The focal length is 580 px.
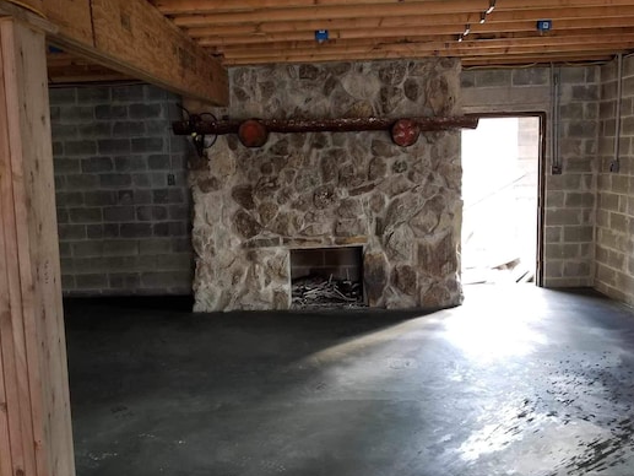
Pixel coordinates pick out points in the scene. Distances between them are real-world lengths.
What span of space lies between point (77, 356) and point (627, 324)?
15.1 ft

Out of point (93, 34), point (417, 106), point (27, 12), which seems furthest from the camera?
point (417, 106)

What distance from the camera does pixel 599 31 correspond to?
4652mm

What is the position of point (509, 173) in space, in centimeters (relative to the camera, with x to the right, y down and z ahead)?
(394, -132, 1199)

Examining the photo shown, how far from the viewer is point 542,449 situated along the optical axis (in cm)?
300

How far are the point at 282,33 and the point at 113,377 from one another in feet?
9.04

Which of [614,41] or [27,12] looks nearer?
[27,12]

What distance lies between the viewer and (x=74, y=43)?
7.60ft

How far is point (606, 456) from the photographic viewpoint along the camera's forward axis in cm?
291

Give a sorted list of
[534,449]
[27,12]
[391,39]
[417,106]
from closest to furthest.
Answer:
[27,12] < [534,449] < [391,39] < [417,106]

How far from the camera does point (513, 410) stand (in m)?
3.46

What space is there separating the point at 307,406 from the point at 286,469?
2.35ft

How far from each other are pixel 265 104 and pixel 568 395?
142 inches

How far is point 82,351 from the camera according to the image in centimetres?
472

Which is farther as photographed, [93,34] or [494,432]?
[494,432]

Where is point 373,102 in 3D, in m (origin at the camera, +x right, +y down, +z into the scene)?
(0.54, -1.29, 5.56)

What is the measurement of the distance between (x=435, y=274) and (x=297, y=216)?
4.79 feet

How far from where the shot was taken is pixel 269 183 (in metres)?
5.60

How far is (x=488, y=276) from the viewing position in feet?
23.5

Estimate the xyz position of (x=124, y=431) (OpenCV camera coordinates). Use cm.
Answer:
(-110, 110, 332)

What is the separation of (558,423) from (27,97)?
3.07m

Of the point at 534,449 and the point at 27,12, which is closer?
the point at 27,12

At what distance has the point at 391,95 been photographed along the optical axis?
5.54 meters
